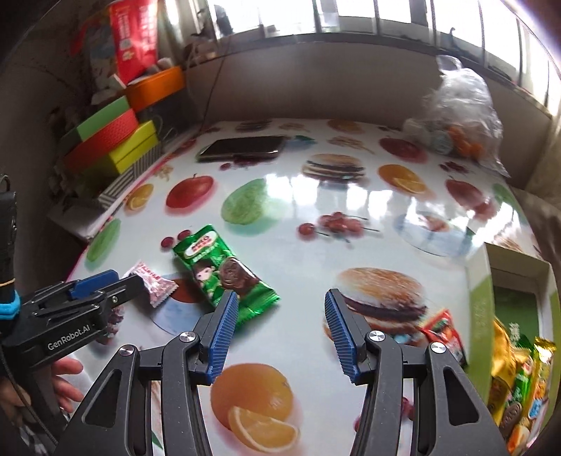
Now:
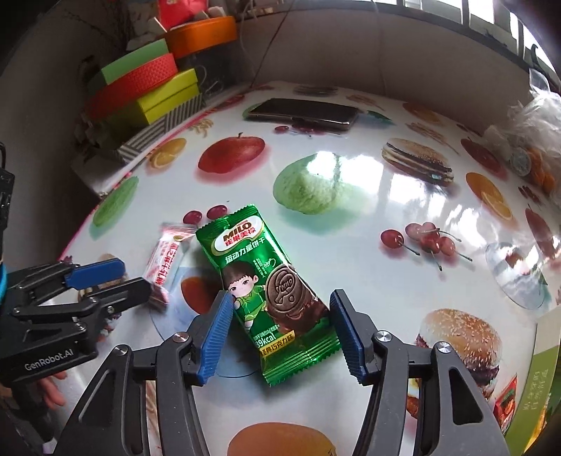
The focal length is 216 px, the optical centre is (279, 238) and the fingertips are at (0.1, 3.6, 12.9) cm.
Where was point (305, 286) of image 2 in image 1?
[244, 267]
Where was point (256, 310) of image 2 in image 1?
[214, 286]
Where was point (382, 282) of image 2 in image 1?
[300, 259]
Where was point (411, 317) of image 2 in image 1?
[324, 279]
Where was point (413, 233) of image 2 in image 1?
[324, 222]
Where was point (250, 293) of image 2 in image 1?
[210, 276]
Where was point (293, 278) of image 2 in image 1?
[236, 264]
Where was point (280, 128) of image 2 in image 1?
[224, 165]
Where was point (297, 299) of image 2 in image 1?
[239, 275]
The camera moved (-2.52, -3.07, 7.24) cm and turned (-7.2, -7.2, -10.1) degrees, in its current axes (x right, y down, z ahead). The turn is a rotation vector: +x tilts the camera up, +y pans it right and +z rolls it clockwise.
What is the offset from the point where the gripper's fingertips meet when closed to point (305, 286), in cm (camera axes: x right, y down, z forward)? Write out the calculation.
Match in image 1: (244, 267)
Lens distortion: small
Corrected for the turn = (244, 267) rotated by (7.2, 7.2, 10.1) degrees = (269, 236)
Shift in y = 236 - 286 = -50 px
Pixels from centre = 236 - 238 = -2 px
Depth = (focal length · move down - pixels from centre · move ahead) / shift = (216 · (-3.07) - (-2) · 7.24) / (-50) = (-663.12 - (-14.48)) / (-50) = -648.64 / (-50) = 13.0 cm
Right of the camera = (x - centre x) · depth / focal length = (305 - 279) · 13.0 / 216 = 1.6 cm
Down from the camera = (y - centre y) · depth / focal length = (286 - 238) · 13.0 / 216 = 2.9 cm
Offset = (right, down, depth) - fingertips = (1.6, 2.9, 13.0) - (0.1, 3.6, 12.9) = (1.5, -0.7, 0.1) cm
Between the fingers? yes
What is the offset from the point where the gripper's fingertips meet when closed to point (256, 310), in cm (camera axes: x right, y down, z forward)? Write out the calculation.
Match in image 1: (214, 286)
Lens distortion: small
Corrected for the turn = (214, 286) rotated by (7.2, 7.2, 10.1) degrees = (239, 248)
Shift in y = 248 - 310 = -62 px
Pixels from centre = 248 - 238 = 10 px
Depth = (focal length · move down - pixels from centre · move ahead) / shift = (216 · (-3.07) - 10 · 7.24) / (-62) = (-663.12 - 72.4) / (-62) = -735.52 / (-62) = 11.9 cm
Right of the camera = (x - centre x) · depth / focal length = (256 - 279) · 11.9 / 216 = -1.3 cm
Down from the camera = (y - centre y) · depth / focal length = (310 - 238) · 11.9 / 216 = 4.0 cm
Offset = (right, down, depth) - fingertips = (-1.3, 4.0, 11.9) - (0.1, 3.6, 12.9) = (-1.4, 0.4, -1.0) cm
Between the fingers? yes
